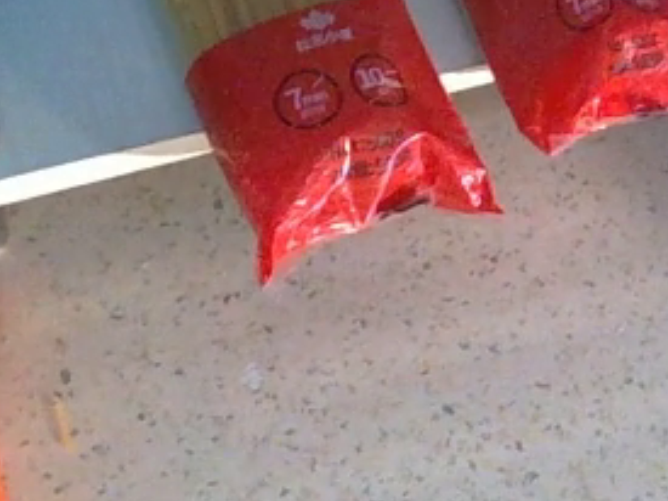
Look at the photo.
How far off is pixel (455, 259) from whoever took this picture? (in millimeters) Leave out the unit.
383
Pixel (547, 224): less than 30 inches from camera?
yep
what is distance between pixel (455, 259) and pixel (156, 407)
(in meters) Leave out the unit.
0.129
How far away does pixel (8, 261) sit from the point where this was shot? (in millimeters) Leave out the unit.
351
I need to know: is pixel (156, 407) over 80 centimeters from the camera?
nope
